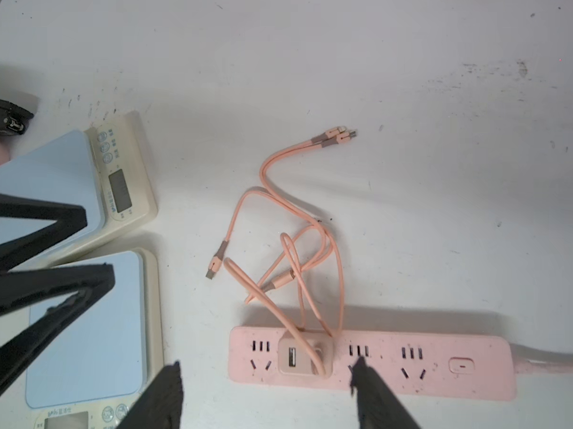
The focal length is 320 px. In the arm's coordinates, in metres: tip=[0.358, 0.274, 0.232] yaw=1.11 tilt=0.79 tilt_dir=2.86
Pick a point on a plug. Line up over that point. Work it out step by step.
Plug: pixel (296, 364)
Going straight down, the gripper lands at: (304, 339)
Offset right in the image ~ -0.009 m
Offset up in the image ~ -0.019 m
Image right, in the arm's axes = (cos(yaw), sin(yaw)) = (cos(1.11), sin(1.11)) = (0.445, 0.896)
Image up, in the arm's axes = (-sin(yaw), cos(yaw)) = (-0.896, 0.445)
Move = offset right * image right + offset up * image up = -0.009 * (0.445, 0.896) + (-0.019) * (-0.896, 0.445) = (0.013, -0.017) m
New position = tip + move = (0.358, 0.274) + (0.013, -0.017) = (0.371, 0.257) m
Length of the move = sqrt(0.013**2 + (-0.017)**2) = 0.021 m
Already lined up (within 0.02 m)? 0.021 >= 0.02, so no
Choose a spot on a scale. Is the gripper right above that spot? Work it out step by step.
Scale: pixel (87, 170)
Going straight down, the gripper lands at: (304, 339)
Offset right in the image ~ -0.238 m
Offset up in the image ~ 0.160 m
Image right, in the arm's axes = (cos(yaw), sin(yaw)) = (cos(1.11), sin(1.11)) = (0.445, 0.896)
Image up, in the arm's axes = (-sin(yaw), cos(yaw)) = (-0.896, 0.445)
Move = offset right * image right + offset up * image up = -0.238 * (0.445, 0.896) + 0.160 * (-0.896, 0.445) = (-0.249, -0.142) m
New position = tip + move = (0.358, 0.274) + (-0.249, -0.142) = (0.109, 0.132) m
Length of the move = sqrt((-0.249)**2 + (-0.142)**2) = 0.287 m
Lined up (within 0.02 m)? 0.287 >= 0.02, so no
